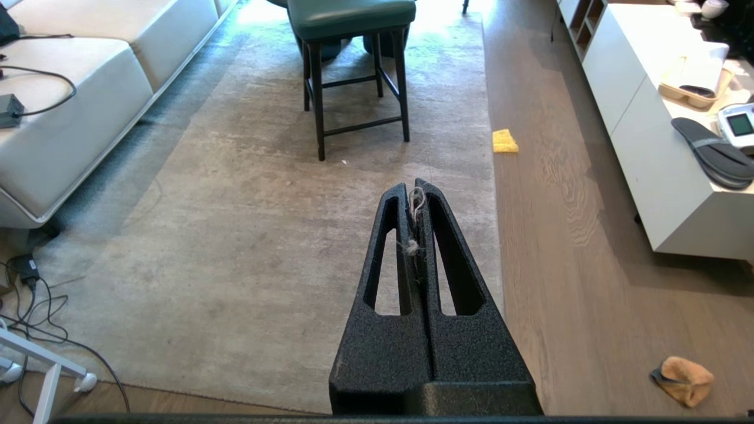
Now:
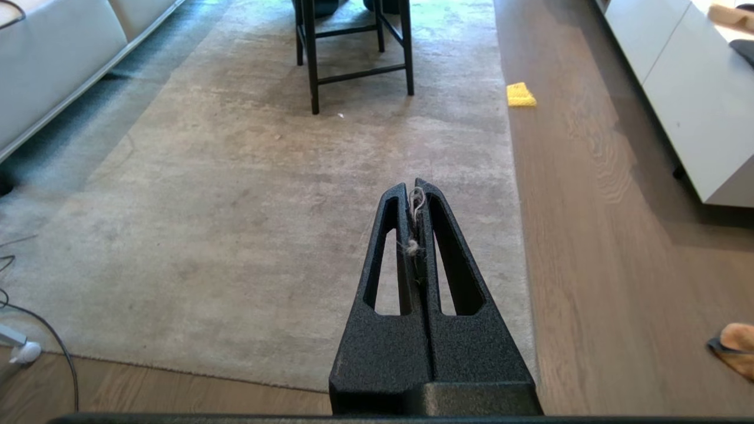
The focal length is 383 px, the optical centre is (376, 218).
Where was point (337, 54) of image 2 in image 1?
[341, 99]
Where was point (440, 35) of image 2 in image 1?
[434, 79]
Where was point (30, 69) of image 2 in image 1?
[78, 132]
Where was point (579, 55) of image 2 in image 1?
[560, 99]
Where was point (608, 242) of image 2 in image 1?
[574, 283]
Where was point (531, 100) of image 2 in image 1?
[514, 146]
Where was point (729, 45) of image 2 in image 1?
[672, 122]
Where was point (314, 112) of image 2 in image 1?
[321, 158]
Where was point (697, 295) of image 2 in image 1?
[646, 331]
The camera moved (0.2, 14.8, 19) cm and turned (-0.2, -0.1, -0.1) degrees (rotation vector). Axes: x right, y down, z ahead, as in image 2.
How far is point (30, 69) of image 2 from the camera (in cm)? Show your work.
In image 1: (78, 132)
Lens distortion: small
Without the rotation = (78, 132) rotated by (0.2, 0.1, 0.1) degrees = (79, 130)
Shift in y = 130 − 69 = 61 px
Pixels from centre = 130 − 218 = -88 px
Depth = (focal length × move down − pixels from centre × move ahead) ÷ shift = (383 × 14.8 − (-88) × 19) ÷ 61 = (5668.4 − (-1672)) ÷ 61 = 7340.4 ÷ 61 = 120.3 cm
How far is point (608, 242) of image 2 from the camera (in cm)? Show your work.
In image 1: (574, 283)
Lens distortion: small
Without the rotation = (574, 283) rotated by (0.2, 0.1, 0.1) degrees = (575, 282)
Shift in y = 282 − 242 = 40 px
Pixels from centre = 282 − 218 = 64 px
Depth = (focal length × move down − pixels from centre × move ahead) ÷ shift = (383 × 14.8 − 64 × 19) ÷ 40 = (5668.4 − 1216) ÷ 40 = 4452.4 ÷ 40 = 111.3 cm
